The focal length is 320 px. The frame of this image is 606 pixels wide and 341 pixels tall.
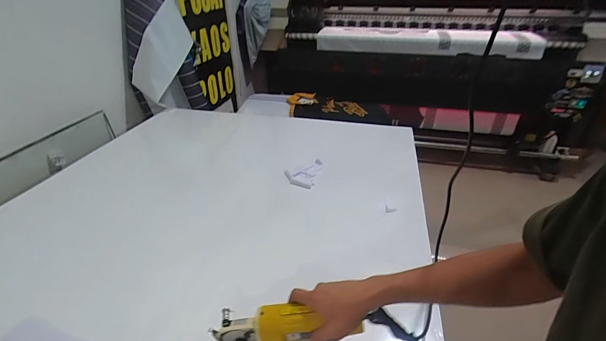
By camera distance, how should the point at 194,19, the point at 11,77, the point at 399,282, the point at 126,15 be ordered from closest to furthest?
the point at 399,282
the point at 11,77
the point at 126,15
the point at 194,19

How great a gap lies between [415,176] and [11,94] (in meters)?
1.750

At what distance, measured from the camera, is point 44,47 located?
1.317 meters

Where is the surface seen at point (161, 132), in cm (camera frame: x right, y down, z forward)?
(-63.2, -16.9, 144.8)

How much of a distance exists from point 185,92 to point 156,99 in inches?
9.73

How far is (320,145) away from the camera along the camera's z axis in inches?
60.05

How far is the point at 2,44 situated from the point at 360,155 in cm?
148.4

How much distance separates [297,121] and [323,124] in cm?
12.8

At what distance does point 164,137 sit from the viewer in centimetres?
144.7

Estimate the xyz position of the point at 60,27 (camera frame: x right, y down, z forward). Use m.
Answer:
(-1.005, -0.592, 1.344)

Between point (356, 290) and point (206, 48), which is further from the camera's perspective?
point (206, 48)

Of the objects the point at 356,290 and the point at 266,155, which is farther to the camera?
the point at 266,155

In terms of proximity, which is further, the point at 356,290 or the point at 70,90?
the point at 70,90

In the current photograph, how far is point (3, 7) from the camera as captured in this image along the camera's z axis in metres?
1.178

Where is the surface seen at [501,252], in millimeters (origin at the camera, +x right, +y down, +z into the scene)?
(279, 114, 446)

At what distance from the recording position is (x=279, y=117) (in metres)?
1.575

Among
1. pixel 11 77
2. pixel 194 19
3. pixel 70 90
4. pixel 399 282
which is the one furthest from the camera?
pixel 194 19

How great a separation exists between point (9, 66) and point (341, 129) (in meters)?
1.369

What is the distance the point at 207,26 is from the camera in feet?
8.156

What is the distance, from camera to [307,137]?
5.033ft

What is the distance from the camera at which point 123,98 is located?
1.675 meters

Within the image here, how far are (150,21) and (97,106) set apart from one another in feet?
1.713

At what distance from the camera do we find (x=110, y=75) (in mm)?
1578
